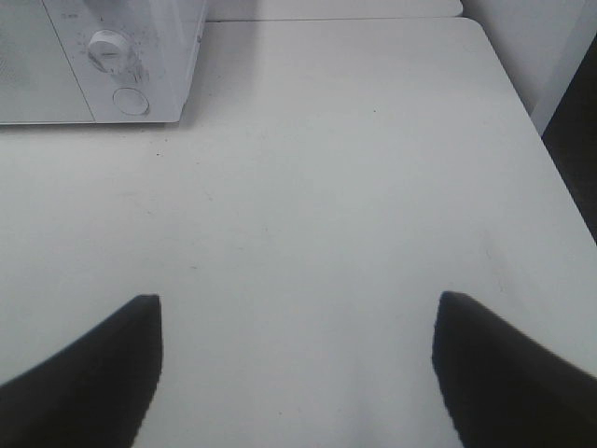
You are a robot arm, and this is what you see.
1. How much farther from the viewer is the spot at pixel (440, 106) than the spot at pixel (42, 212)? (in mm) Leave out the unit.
97
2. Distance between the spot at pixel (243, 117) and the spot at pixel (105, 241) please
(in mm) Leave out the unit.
210
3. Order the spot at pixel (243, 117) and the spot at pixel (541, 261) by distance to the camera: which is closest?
spot at pixel (541, 261)
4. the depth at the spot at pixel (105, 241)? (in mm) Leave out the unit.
434
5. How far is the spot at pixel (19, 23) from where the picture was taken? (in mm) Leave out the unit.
426
